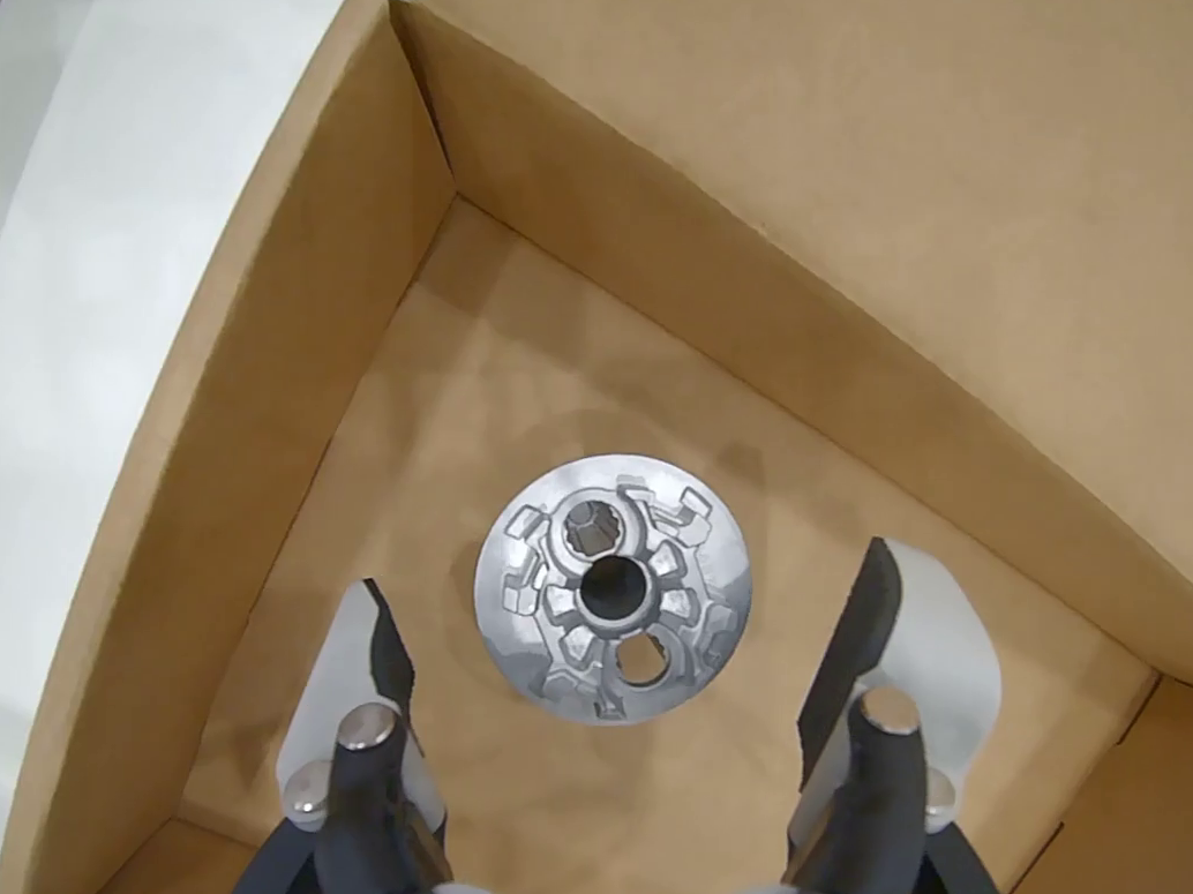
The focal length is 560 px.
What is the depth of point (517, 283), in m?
0.145
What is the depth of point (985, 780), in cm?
20.8
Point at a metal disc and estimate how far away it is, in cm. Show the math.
Location: (612, 590)
Edge pixels: (474, 589), (750, 589)
Size in pixels = 750 - 474 = 276 px
True size ≈ 5.5 cm
Depth = focal length · true size / size in pixels = 560 · 5.5 / 276 = 11.2 cm
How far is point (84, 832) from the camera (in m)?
0.113
